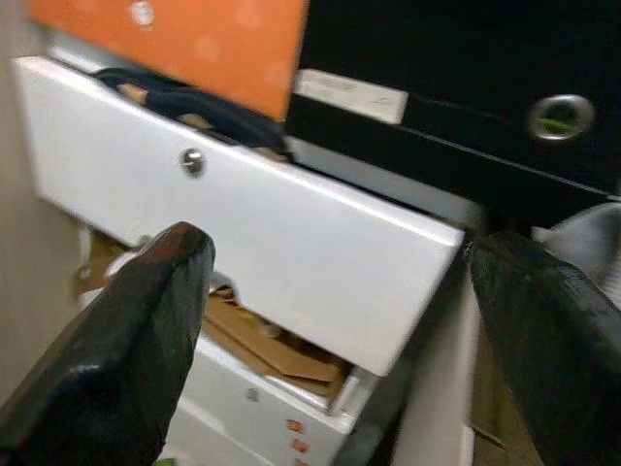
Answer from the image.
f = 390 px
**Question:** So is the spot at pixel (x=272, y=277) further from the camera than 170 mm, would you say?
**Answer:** yes

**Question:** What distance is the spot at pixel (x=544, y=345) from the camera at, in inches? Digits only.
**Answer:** 2.7

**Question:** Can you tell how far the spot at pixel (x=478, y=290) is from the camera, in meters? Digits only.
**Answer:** 0.098

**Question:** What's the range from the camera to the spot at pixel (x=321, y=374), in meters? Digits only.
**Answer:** 0.420

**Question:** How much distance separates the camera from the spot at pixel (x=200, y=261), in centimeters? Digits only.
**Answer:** 8.7

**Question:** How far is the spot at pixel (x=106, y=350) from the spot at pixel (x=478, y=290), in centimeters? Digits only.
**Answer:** 8.3

